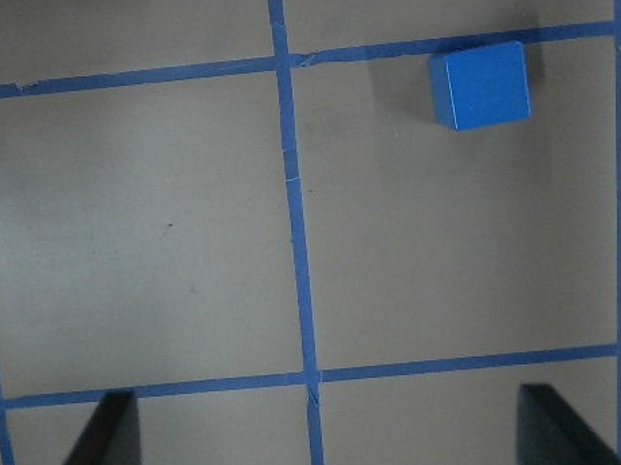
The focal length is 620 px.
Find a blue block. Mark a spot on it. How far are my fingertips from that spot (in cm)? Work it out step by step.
Where the fingertips would meet: at (325, 405), depth ~ 16.0 cm
Blue block: at (479, 83), depth ~ 39.0 cm
Forward = object depth - fingertip depth = 39.0 - 16.0 = 23.0 cm
Right of the fingertips ~ 11.3 cm
Down from the fingertips ~ -11.6 cm
Distance = sqrt(forward**2 + right**2 + down**2) = sqrt(23.0**2 + 11.3**2 + (-11.6)**2) = 28.1 cm
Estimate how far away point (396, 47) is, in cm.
43.6
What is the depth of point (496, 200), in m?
0.453
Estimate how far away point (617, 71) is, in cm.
43.6
